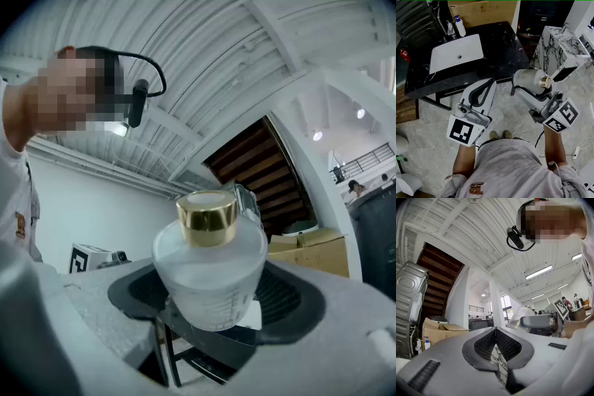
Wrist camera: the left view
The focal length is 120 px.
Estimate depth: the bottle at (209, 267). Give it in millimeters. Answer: 61 millimeters
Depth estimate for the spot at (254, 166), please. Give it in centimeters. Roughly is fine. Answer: 189 centimeters
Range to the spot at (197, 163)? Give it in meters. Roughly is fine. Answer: 2.07 meters
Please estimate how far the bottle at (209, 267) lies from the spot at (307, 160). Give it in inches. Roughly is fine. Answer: 50 inches
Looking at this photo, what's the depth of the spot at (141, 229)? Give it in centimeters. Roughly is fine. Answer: 227 centimeters
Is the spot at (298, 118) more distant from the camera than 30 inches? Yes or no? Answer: yes
